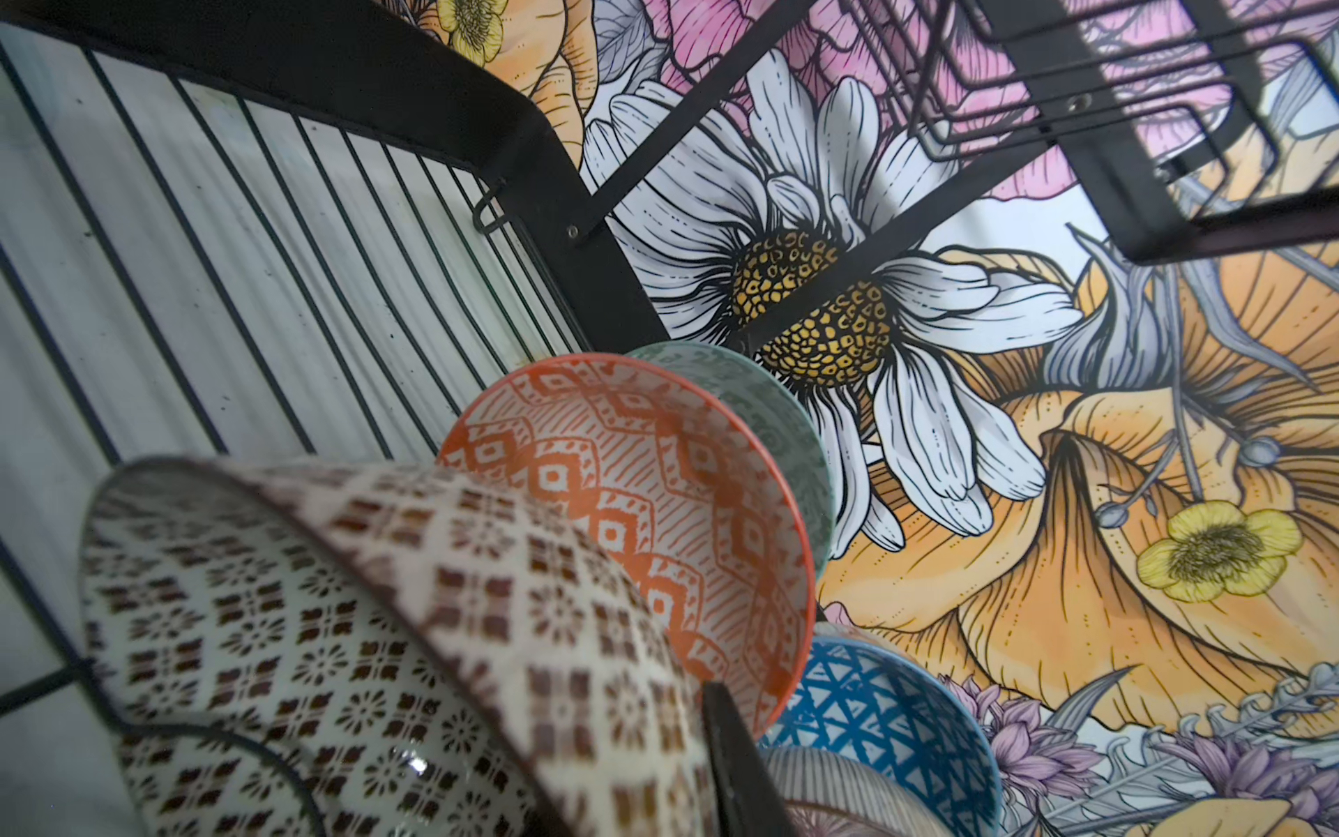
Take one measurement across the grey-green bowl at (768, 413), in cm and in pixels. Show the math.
True size ≈ 8.4 cm
Opposite edges: (679, 340), (835, 520)
Size in the image = √((835 − 679)² + (520 − 340)²) = 238 px
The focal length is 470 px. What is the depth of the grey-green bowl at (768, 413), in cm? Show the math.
Depth = focal length × true size / size in the image = 470 × 8.4 / 238 = 16.6 cm
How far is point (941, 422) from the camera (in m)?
0.284
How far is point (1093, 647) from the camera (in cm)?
29.3
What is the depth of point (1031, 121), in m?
0.164
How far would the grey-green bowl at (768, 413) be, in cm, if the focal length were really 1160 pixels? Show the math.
Depth = focal length × true size / size in the image = 1160 × 8.4 / 238 = 40.9 cm
